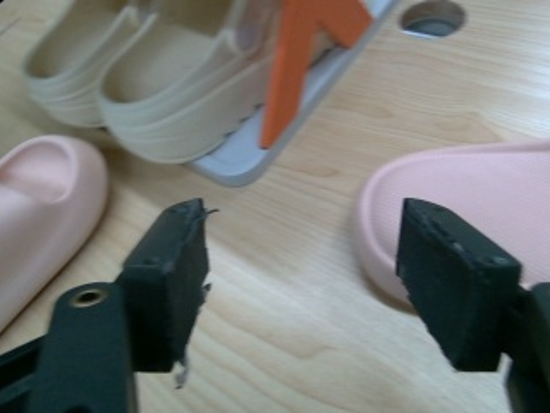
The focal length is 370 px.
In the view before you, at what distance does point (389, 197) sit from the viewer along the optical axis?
0.190 m

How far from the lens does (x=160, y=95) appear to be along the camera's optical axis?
0.219 m

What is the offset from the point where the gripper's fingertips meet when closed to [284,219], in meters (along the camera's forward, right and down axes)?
(0.119, -0.002, 0.000)

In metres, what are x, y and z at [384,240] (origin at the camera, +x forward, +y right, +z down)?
(0.181, 0.053, 0.016)

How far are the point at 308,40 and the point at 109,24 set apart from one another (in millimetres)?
179

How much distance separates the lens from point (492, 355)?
7.5 cm

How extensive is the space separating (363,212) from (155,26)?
0.199m

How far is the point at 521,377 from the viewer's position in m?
0.069

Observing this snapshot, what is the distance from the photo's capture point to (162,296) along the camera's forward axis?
71mm

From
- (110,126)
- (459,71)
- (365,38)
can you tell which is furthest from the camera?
(365,38)

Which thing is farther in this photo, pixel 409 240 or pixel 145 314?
pixel 409 240

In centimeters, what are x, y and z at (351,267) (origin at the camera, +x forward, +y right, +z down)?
(20.7, 4.2, 3.4)

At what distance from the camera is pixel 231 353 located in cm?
19.8

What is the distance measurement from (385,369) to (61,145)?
24.3 centimetres

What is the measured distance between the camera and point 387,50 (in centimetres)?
28.7

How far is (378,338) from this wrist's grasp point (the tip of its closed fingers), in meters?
0.102

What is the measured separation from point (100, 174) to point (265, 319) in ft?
0.494

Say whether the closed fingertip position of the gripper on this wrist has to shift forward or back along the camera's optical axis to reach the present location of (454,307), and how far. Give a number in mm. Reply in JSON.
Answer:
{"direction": "back", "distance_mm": 35}

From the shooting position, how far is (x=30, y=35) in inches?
17.21

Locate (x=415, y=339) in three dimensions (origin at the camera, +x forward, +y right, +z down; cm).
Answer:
(18.1, 6.8, 6.5)

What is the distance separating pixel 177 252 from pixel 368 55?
0.264 m

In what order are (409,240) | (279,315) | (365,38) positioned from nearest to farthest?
(409,240) → (279,315) → (365,38)

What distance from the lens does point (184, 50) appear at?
27.1cm

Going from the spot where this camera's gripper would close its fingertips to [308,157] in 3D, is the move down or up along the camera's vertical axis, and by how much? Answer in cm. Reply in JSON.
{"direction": "up", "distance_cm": 4.1}

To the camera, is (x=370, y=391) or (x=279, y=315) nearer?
(x=370, y=391)

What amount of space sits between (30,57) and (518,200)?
0.335 meters

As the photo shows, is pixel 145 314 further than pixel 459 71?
No
